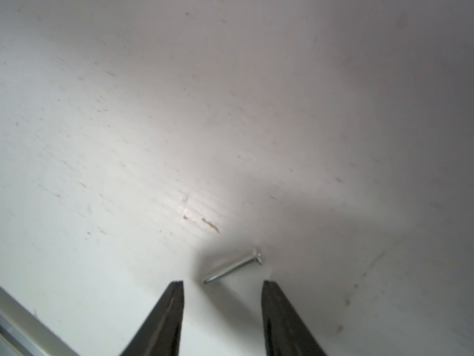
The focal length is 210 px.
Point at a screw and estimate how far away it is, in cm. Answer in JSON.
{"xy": [253, 257], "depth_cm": 10.0}
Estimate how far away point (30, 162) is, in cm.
12.8
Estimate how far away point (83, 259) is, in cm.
12.5
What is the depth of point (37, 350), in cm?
14.3
